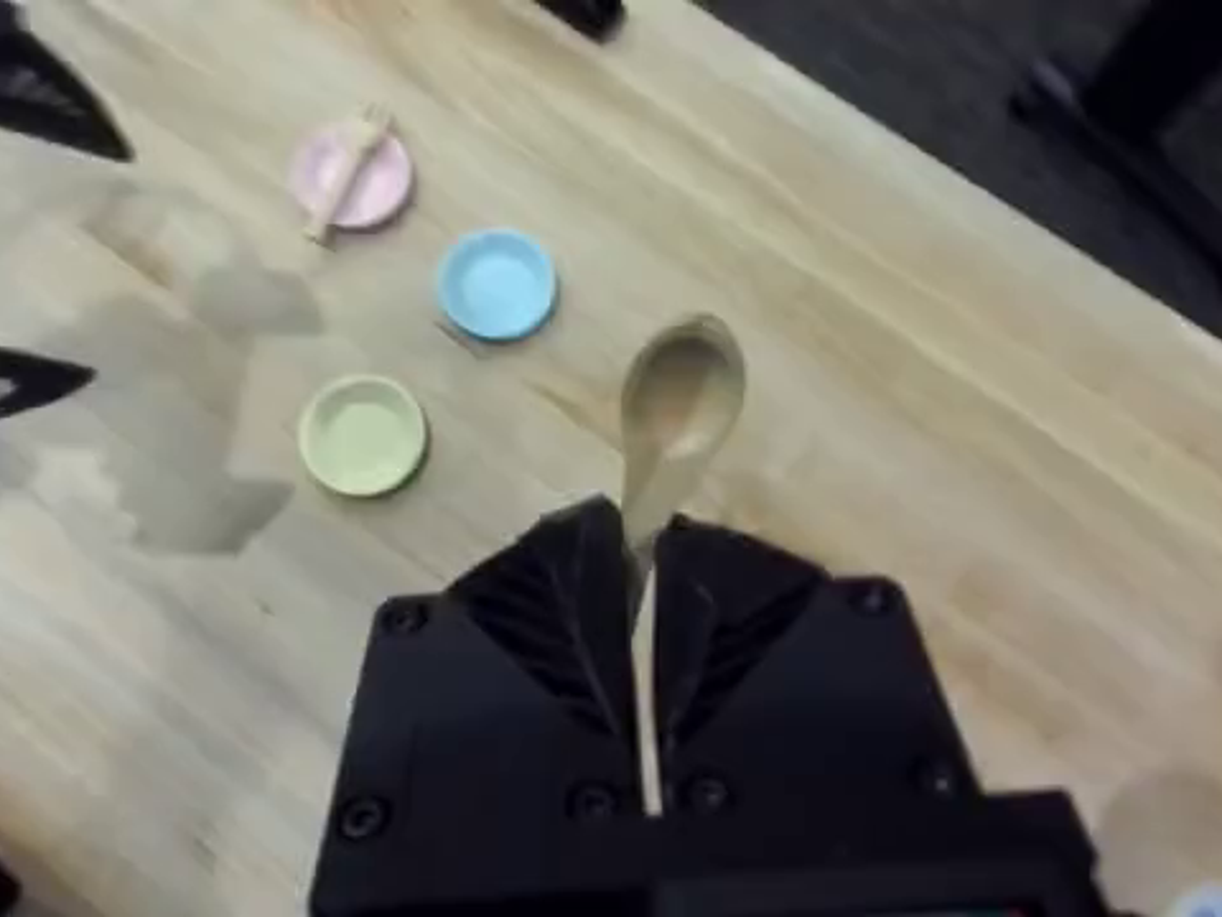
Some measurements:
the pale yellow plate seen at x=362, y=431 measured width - 77 mm
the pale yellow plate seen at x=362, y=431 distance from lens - 607 mm
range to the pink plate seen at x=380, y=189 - 644 mm
